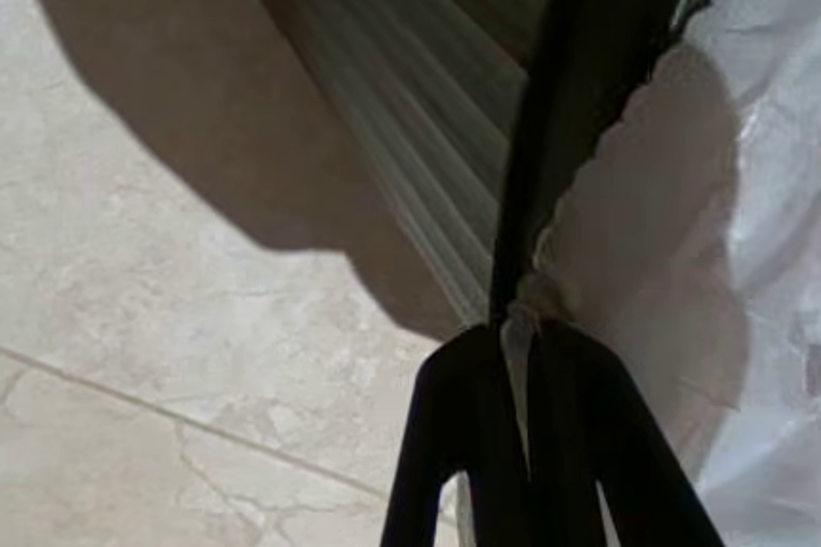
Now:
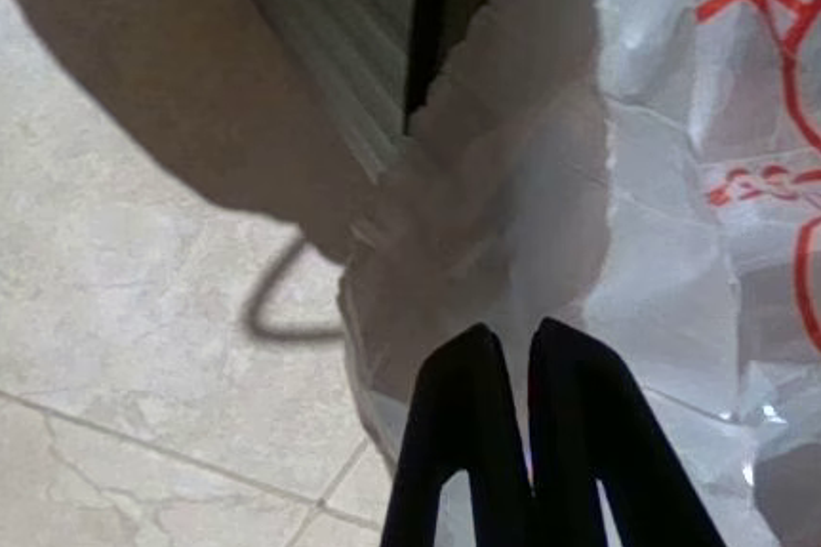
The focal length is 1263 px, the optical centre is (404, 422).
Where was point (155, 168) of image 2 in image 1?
[294, 179]
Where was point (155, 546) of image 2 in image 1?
out of view
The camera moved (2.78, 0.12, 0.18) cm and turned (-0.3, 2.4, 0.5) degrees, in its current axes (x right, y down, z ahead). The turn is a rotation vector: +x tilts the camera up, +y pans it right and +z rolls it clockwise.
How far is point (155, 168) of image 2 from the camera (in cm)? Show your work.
Match in image 1: (294, 179)
Lens distortion: small
Without the rotation = (294, 179) rotated by (0.3, -2.4, -0.5) degrees = (238, 172)
Shift in x = 238 - 155 = 83 px
Pixels from centre = 238 - 404 = -166 px
Depth = (focal length · move right - pixels from centre · move ahead) / shift = (1263 · 2.78 - (-166) · 0.18) / 83 = (3511.14 - (-29.88)) / 83 = 3541.02 / 83 = 42.7 cm
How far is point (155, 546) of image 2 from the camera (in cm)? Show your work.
Match in image 1: out of view, so can't triangulate
Depth by eye ≈ 50.7 cm
